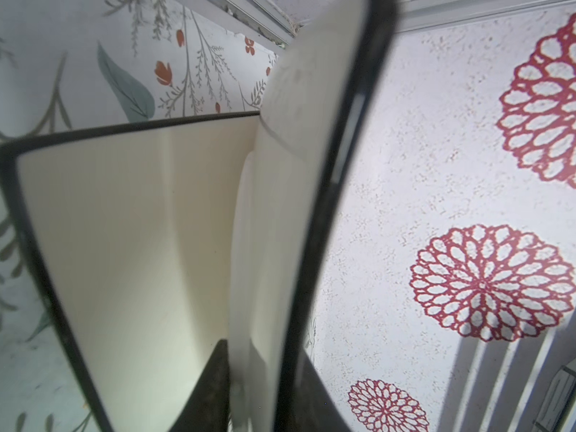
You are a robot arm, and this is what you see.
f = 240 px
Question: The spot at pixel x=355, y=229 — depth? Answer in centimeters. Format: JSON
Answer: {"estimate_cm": 50.7}

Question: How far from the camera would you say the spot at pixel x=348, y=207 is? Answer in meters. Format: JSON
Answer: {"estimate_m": 0.499}

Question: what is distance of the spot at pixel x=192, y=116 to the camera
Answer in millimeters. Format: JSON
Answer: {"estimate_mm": 146}

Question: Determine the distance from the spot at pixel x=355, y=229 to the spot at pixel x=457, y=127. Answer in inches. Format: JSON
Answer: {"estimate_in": 8.7}

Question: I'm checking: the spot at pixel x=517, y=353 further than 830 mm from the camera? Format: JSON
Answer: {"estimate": false}

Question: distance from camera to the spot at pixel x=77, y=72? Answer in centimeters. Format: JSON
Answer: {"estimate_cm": 8.6}

